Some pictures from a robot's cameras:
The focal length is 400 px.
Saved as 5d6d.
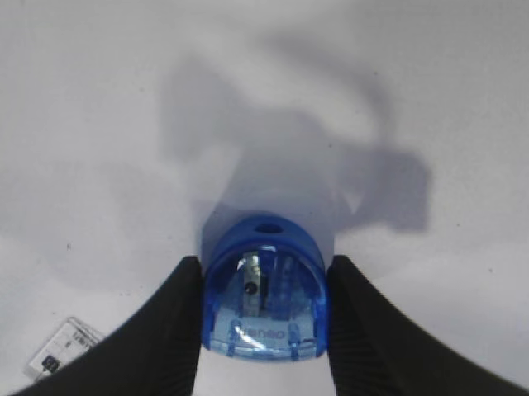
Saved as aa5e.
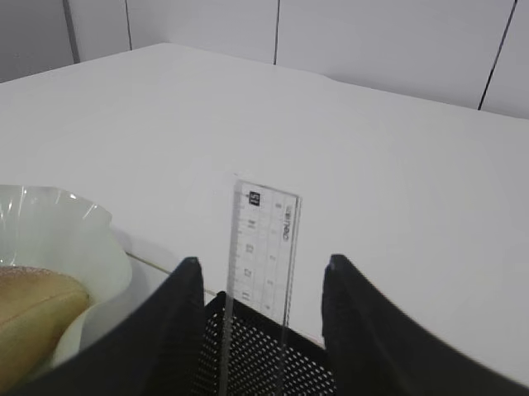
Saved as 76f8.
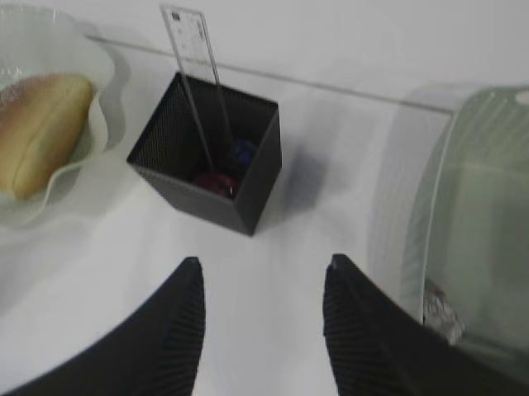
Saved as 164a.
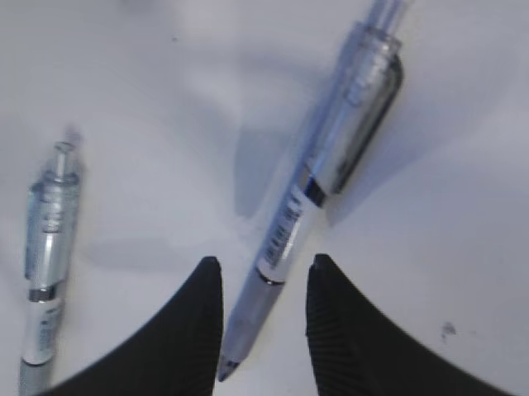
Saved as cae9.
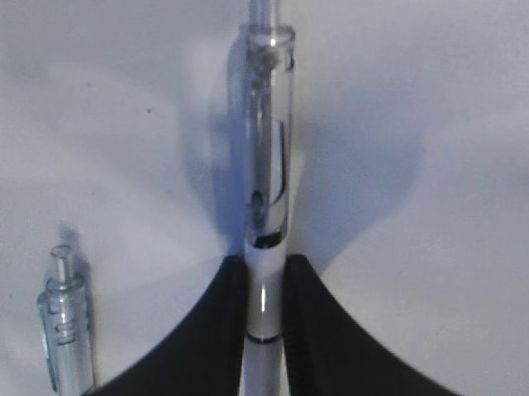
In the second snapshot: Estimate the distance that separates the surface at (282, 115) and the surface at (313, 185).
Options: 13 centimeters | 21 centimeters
21 centimeters
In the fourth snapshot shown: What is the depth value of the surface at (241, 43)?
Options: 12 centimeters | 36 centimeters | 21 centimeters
12 centimeters
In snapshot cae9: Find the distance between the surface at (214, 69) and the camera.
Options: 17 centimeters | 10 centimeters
10 centimeters
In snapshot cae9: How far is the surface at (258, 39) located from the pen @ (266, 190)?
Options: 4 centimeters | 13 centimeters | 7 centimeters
4 centimeters
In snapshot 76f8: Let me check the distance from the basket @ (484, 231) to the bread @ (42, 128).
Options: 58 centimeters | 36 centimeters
36 centimeters
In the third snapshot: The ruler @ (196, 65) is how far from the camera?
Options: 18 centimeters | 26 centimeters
26 centimeters
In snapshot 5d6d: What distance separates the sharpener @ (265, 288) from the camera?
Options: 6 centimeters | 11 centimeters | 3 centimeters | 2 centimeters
11 centimeters
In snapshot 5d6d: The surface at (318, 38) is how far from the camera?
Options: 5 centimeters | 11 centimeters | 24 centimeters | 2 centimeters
11 centimeters
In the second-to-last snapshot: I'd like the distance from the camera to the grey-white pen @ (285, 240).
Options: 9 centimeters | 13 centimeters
13 centimeters
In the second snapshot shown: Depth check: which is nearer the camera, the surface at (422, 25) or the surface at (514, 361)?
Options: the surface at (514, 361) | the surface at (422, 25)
the surface at (514, 361)
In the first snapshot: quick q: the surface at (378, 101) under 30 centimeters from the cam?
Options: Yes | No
Yes
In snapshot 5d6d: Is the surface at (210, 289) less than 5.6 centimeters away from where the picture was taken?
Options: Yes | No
No
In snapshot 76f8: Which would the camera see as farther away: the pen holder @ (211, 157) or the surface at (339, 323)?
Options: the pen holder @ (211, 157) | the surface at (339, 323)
the pen holder @ (211, 157)
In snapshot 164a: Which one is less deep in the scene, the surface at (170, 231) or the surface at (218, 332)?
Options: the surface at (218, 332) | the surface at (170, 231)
the surface at (218, 332)
